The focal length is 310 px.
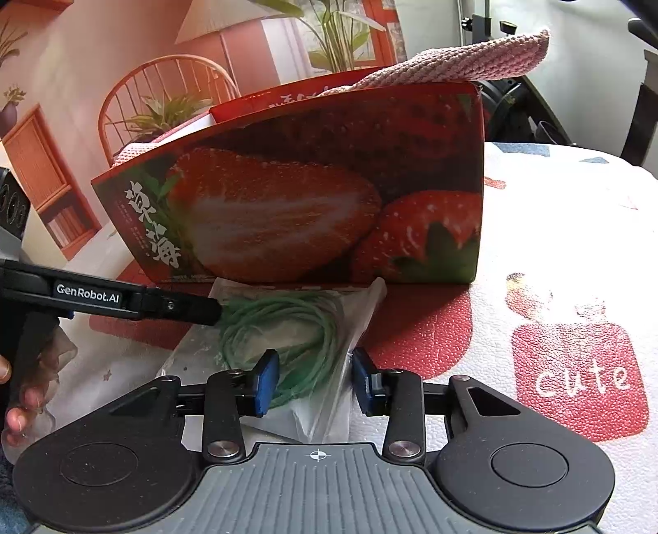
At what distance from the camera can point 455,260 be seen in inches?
7.31

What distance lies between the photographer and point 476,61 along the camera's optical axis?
0.328 ft

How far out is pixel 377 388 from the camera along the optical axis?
0.309ft

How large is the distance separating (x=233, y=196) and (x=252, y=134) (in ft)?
0.160

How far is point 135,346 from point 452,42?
1.551 metres

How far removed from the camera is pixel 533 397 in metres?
0.127

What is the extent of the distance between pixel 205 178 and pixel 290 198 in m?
0.061

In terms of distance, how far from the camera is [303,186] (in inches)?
7.00

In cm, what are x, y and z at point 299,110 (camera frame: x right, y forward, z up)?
(-0.9, 14.4, 9.4)

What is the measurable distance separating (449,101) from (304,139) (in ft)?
0.264

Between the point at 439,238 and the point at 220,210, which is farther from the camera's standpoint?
the point at 220,210

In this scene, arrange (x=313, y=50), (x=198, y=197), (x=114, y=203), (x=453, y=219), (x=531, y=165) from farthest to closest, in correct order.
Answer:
(x=313, y=50) > (x=531, y=165) > (x=114, y=203) > (x=198, y=197) > (x=453, y=219)

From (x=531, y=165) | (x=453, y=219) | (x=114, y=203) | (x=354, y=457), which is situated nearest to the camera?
(x=354, y=457)

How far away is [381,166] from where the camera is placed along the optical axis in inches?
6.15

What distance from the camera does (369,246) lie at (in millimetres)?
197

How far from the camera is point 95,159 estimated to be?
0.687 metres

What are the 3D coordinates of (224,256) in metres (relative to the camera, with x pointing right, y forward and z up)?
(-0.074, 0.239, 0.024)

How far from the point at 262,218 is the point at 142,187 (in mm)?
108

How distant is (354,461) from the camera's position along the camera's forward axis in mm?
56

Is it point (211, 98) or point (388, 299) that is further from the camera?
point (211, 98)

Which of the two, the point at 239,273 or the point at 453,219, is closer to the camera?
the point at 453,219

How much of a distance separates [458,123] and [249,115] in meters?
0.112

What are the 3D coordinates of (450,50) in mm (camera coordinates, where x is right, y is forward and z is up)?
(65, 107, 116)
